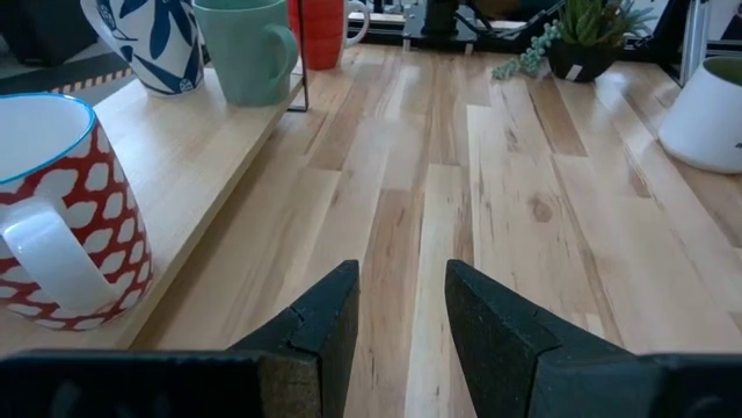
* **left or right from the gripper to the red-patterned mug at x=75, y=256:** Left.
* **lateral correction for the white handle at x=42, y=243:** Left.
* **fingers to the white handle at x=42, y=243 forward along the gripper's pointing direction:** 1.1 inches.
